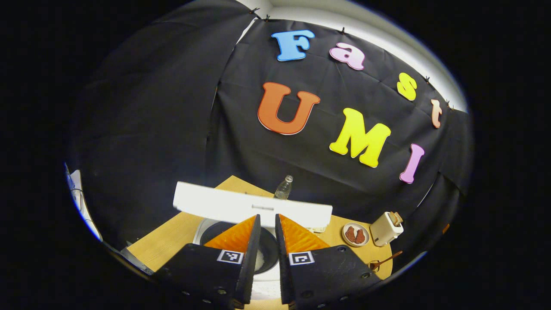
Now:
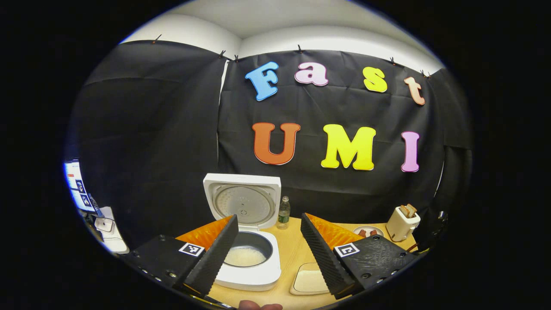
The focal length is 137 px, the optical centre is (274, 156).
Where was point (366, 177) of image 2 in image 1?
[367, 173]
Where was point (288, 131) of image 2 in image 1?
[305, 101]
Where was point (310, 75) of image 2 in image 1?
[346, 56]
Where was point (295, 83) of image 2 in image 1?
[328, 57]
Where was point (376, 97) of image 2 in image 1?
[402, 101]
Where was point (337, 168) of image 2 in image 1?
[344, 155]
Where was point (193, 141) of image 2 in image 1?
[188, 89]
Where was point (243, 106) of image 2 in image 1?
[258, 61]
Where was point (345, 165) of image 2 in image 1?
[352, 155]
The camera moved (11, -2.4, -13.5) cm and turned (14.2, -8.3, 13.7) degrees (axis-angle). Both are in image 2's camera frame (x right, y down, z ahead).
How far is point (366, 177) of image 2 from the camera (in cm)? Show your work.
In image 1: (367, 173)
Lens distortion: too large to triangulate
Depth by eye: about 70.1 cm
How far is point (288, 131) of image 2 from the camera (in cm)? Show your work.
In image 1: (305, 101)
Lens distortion: too large to triangulate
Depth by eye: about 84.0 cm
